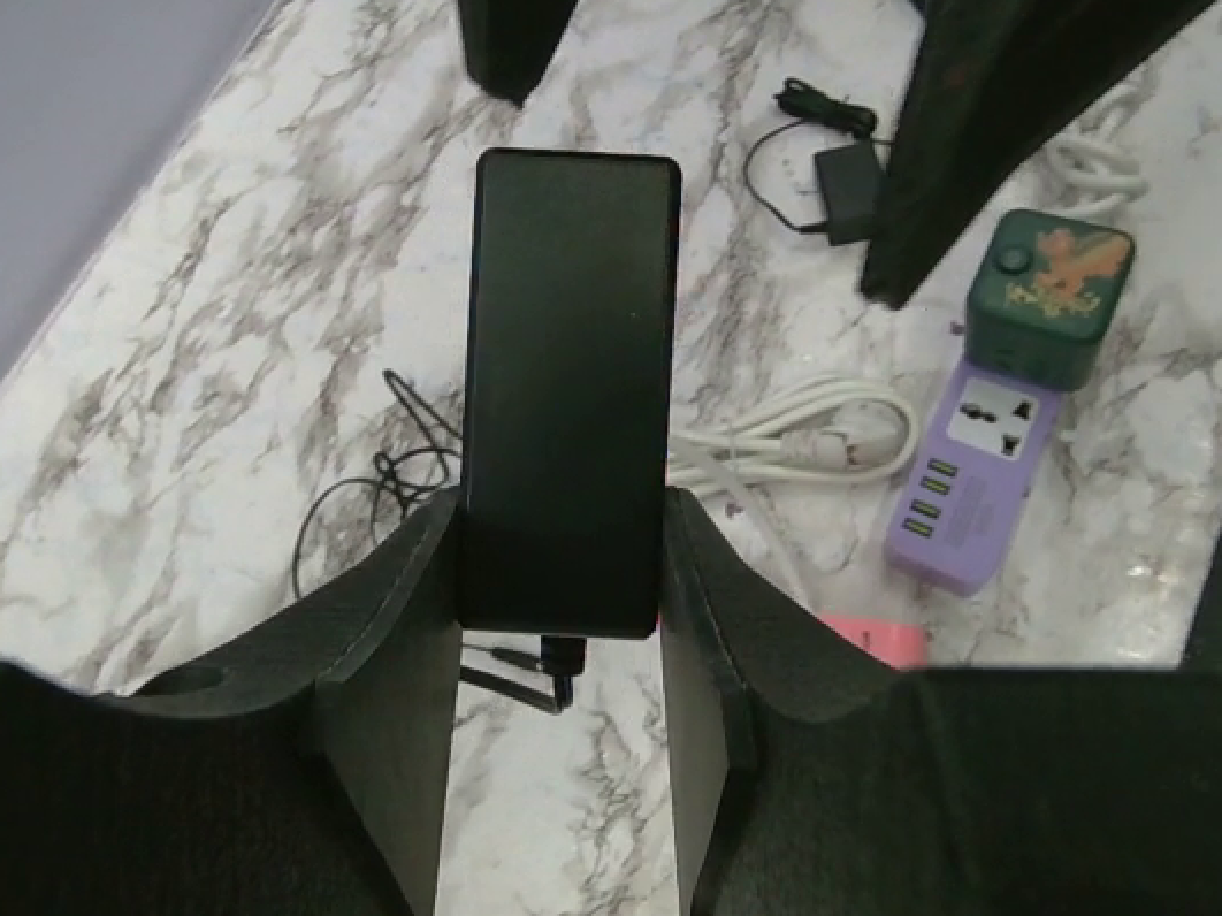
Tell me the width of the dark green cube adapter in the real world. Measure in centimetres. Return JSON.
Answer:
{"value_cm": 5.5}
need width of the purple power strip
Measure in centimetres. Return JSON.
Answer:
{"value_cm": 4.9}
wondering how long the purple power strip is
Measure in centimetres. Return JSON.
Answer:
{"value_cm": 10.4}
